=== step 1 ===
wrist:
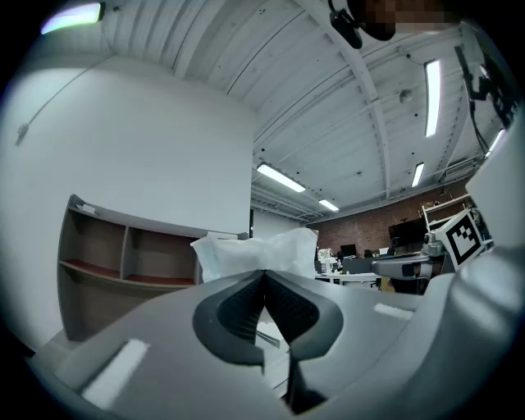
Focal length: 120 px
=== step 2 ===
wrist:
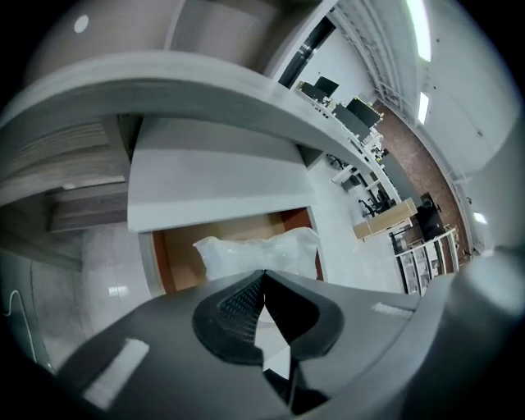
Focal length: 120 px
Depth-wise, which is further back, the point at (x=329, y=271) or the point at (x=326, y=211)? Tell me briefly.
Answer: Farther: the point at (x=326, y=211)
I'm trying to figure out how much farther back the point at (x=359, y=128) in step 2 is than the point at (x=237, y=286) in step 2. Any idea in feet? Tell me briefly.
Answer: 4.4 ft behind.
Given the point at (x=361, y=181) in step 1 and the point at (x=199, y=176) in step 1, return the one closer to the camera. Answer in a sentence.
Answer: I'd say the point at (x=199, y=176) in step 1.
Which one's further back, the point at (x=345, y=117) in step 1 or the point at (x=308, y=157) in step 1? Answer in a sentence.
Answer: The point at (x=308, y=157) in step 1 sits farther back.
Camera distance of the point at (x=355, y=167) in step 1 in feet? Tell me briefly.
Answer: Looks like 7.7 ft.
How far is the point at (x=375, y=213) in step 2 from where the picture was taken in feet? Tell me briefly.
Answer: Looks like 7.0 ft.
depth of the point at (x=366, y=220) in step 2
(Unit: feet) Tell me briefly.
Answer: Approximately 4.6 ft.
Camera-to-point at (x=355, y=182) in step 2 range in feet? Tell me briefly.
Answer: Depth: 6.6 ft.
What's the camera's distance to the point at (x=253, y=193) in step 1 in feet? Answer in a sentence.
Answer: I'd say 12.0 ft.
